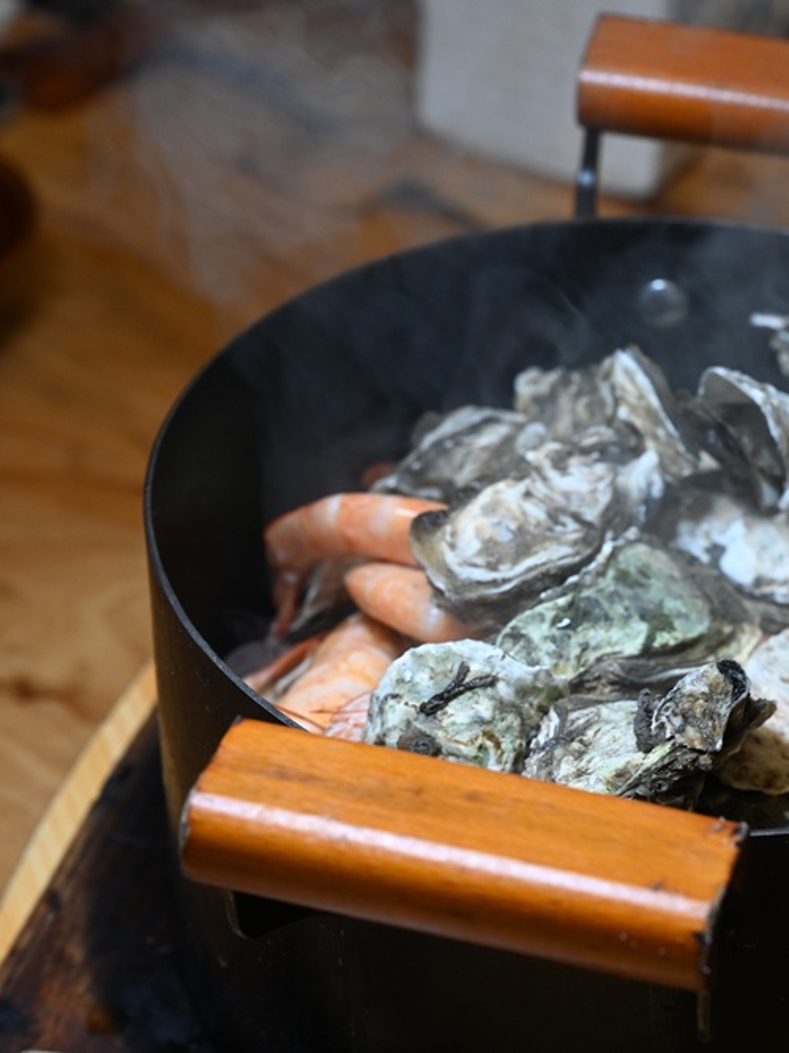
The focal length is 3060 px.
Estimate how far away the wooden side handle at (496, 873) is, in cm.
57.5
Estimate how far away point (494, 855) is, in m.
0.565
